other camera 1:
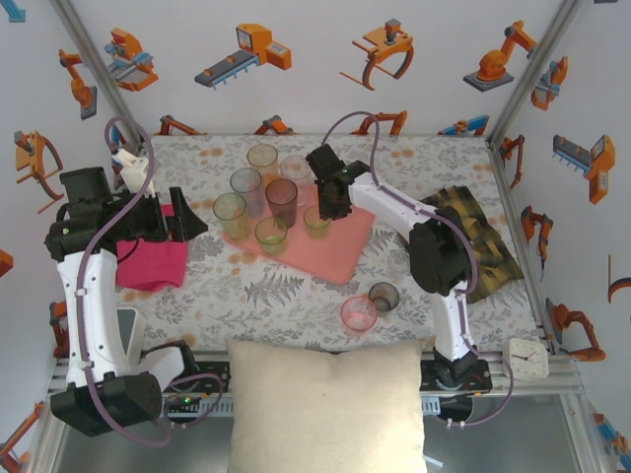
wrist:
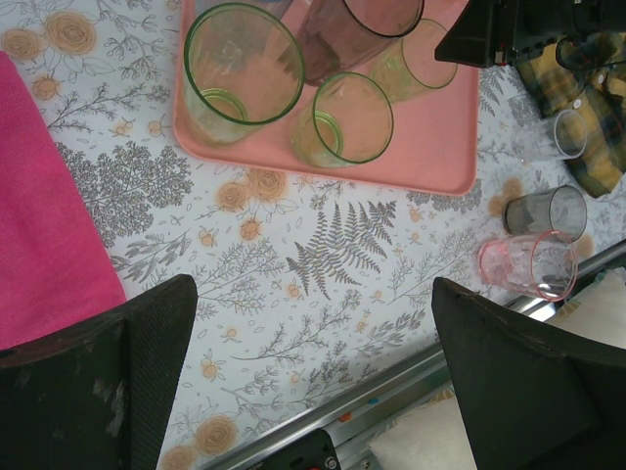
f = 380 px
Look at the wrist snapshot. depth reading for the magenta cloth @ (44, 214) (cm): 31.5
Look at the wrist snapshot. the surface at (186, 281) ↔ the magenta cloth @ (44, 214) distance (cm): 25.1
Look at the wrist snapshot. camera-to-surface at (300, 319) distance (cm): 42.3
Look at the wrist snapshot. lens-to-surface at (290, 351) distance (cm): 41.7
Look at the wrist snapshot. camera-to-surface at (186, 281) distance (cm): 13.8
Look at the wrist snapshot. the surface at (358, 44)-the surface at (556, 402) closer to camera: surface at (556, 402)
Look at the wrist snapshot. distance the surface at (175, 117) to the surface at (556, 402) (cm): 37.3
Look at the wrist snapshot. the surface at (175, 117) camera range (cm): 36.7
